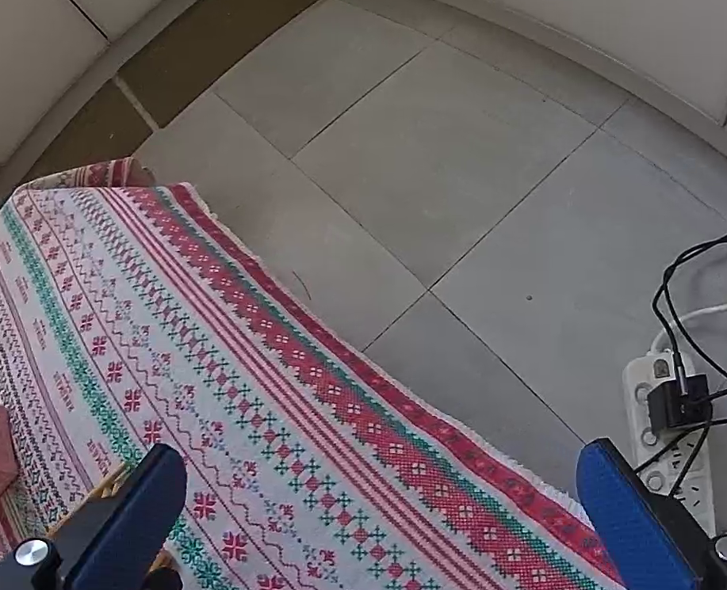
1. camera to the point at [233, 108] distance pls
Spell it out.
Seventy-seven centimetres.
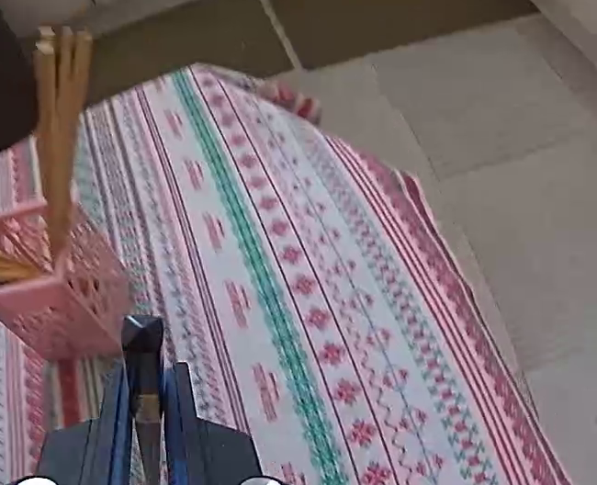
2. camera to the point at [229, 477] distance pls
Spell it out.
Eight centimetres.
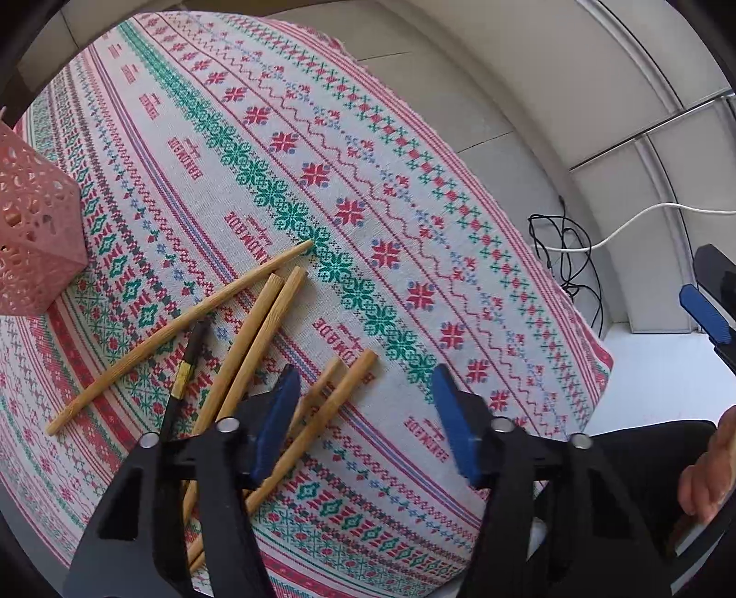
3. camera to the point at [578, 363] distance pls
Spell it out.
Seventeen centimetres.
